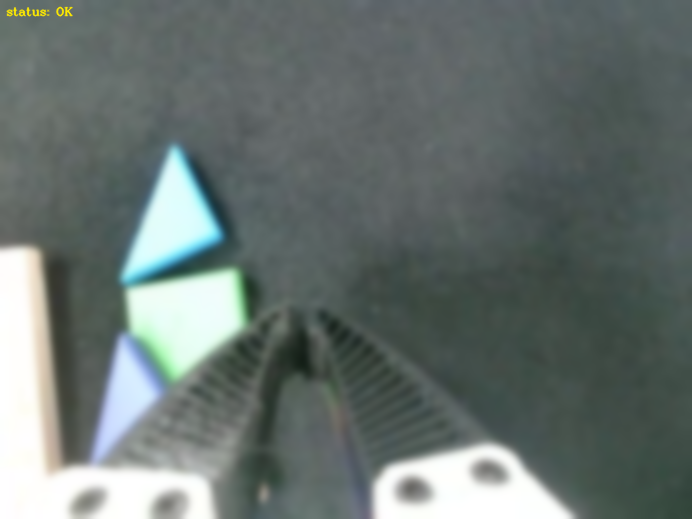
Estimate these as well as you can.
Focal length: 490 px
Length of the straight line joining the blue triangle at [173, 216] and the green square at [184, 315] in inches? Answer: 1.3 inches.
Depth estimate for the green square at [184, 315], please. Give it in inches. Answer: 6.1 inches.
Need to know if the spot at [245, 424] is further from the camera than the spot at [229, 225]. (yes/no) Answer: No.
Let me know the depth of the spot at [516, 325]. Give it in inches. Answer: 6.4 inches.
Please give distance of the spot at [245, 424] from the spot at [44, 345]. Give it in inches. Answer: 4.2 inches.
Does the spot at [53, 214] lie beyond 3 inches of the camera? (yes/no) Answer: Yes.
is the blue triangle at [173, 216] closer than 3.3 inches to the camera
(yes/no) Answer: No.
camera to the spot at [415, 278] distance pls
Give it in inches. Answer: 6.5 inches.
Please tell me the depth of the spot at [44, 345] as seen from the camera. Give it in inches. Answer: 6.3 inches.
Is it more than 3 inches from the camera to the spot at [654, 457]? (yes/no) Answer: Yes.
